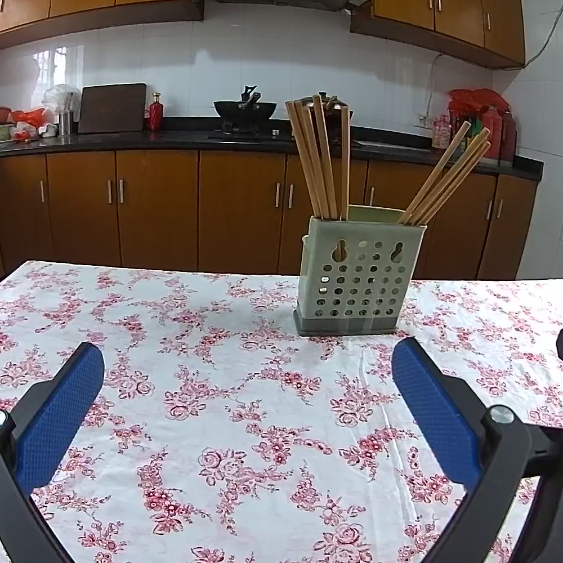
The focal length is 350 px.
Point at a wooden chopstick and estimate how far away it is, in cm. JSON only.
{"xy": [291, 110], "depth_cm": 27.1}
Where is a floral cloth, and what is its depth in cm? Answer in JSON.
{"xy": [241, 463], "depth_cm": 22.2}
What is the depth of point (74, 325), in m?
0.37
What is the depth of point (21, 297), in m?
0.40
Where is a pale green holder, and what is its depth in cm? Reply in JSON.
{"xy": [357, 270], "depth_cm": 36.1}
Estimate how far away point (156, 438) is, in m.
0.24
